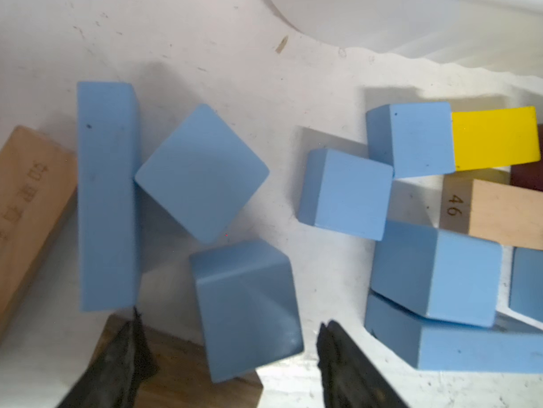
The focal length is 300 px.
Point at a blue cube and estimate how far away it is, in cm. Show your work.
Position in the image: (244, 275)
Edges: (201, 317), (296, 300)
Apparent size = √((296 - 201)² + (317 - 300)²) = 97 px
Physical size ≈ 3.0 cm
Depth = focal length · physical size / apparent size = 300 · 3.0 / 97 = 9.3 cm
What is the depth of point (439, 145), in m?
0.125
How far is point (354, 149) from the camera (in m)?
0.133
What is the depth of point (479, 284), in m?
0.108
